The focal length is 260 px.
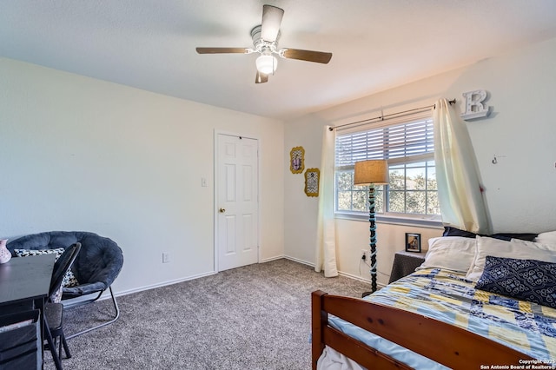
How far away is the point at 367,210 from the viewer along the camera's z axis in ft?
11.0

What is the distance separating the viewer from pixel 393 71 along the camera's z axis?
260 centimetres

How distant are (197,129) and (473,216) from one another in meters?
3.33

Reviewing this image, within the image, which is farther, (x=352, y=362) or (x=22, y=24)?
(x=22, y=24)

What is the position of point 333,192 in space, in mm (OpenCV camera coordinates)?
(788, 106, 3650)

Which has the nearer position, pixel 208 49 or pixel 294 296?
pixel 208 49

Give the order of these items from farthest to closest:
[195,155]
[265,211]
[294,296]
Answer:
[265,211] > [195,155] > [294,296]

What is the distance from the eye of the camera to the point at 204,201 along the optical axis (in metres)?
3.62

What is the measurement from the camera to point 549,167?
208cm

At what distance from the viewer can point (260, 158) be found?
4223 millimetres

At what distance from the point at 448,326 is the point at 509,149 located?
221 centimetres

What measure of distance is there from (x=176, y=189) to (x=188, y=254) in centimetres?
89

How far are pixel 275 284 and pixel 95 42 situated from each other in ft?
10.0

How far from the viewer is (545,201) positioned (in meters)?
2.10

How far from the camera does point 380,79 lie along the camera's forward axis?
2791 millimetres

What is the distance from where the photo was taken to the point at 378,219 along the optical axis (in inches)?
125

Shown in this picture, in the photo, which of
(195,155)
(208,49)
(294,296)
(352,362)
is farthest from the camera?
(195,155)

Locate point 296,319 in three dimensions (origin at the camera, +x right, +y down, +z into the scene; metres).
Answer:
(0.17, 1.25, 2.39)

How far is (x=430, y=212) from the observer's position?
2.80m

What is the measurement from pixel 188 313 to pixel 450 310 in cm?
223

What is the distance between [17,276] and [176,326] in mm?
1223

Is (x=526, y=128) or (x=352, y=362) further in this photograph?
(x=526, y=128)

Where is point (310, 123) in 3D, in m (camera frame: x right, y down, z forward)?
(0.52, -0.97, 4.06)
